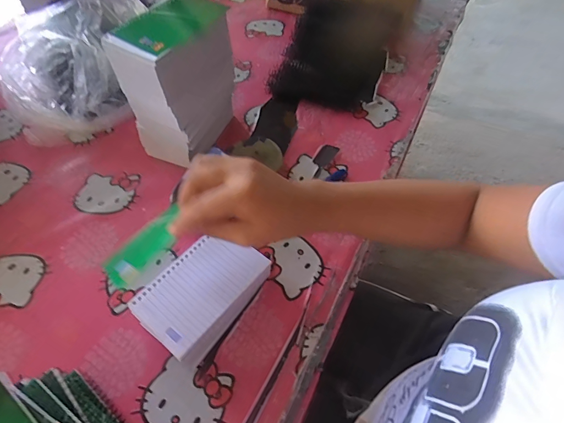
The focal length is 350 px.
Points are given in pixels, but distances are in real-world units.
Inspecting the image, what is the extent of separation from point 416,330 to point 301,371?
232 mm

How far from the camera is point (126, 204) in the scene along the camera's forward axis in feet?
1.555

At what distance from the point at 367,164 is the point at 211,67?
0.256m

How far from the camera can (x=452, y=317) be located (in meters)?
0.528

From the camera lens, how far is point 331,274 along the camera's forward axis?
1.381 ft

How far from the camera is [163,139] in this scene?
48.8 cm

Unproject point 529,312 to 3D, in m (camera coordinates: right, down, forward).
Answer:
(0.148, 0.060, 0.216)

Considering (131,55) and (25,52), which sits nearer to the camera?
(131,55)

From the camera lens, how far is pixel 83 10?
0.497 meters

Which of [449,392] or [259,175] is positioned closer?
[449,392]

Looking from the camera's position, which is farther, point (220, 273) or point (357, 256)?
point (357, 256)

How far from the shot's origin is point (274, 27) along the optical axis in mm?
742

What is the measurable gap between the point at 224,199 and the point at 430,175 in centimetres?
164.7

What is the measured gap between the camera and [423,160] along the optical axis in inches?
66.70

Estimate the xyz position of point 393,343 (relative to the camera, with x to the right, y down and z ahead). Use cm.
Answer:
(15.8, 18.8, 51.0)

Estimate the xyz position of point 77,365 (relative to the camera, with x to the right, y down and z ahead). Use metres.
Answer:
(-0.209, 0.157, 0.358)

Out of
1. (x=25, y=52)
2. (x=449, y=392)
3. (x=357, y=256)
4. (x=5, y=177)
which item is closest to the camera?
(x=449, y=392)

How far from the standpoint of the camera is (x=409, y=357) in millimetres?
496

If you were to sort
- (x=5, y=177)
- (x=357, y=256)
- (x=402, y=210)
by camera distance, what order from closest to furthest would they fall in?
1. (x=402, y=210)
2. (x=357, y=256)
3. (x=5, y=177)

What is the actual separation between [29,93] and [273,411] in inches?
23.00

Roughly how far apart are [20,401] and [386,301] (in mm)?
460

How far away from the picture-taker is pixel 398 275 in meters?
0.611

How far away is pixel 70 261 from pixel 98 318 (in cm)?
8.7
